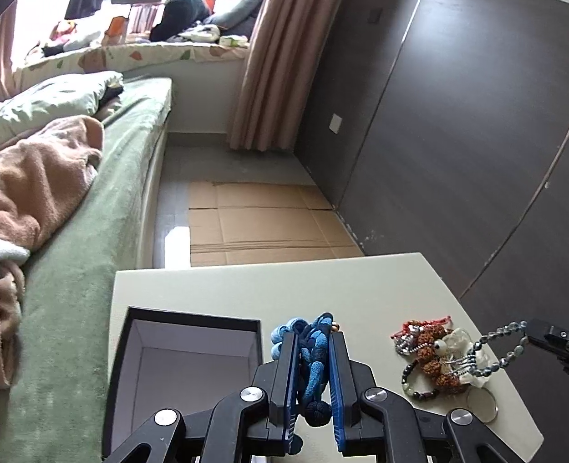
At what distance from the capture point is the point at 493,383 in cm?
23.4

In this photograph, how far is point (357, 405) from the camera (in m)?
0.07

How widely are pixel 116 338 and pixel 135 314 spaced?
6.2 cm

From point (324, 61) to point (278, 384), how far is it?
1722 millimetres

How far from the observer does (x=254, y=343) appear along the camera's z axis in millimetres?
199

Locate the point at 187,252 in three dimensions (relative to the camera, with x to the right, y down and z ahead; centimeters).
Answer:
(-34.1, 6.5, 93.9)

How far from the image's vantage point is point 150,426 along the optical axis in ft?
0.19

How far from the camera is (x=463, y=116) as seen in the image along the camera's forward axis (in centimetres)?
65.5

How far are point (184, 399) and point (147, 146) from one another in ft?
2.12

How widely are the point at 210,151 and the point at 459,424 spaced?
1734 millimetres

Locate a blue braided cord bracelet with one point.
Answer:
(316, 360)

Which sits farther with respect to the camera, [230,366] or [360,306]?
[360,306]

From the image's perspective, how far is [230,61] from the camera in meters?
1.36

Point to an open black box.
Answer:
(180, 322)

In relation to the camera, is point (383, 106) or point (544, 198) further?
point (383, 106)

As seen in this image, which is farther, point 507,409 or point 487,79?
point 487,79

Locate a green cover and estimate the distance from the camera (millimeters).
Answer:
[81, 270], 257 millimeters

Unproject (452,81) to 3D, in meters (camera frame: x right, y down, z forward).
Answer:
(0.502, -0.493, 0.673)

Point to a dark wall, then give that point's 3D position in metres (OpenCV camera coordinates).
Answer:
(491, 133), at (0.540, -0.288, 0.571)

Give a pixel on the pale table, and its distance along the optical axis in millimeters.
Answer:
(226,287), 292 millimeters

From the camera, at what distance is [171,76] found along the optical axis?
1.31m

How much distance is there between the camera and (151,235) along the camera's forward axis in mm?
735
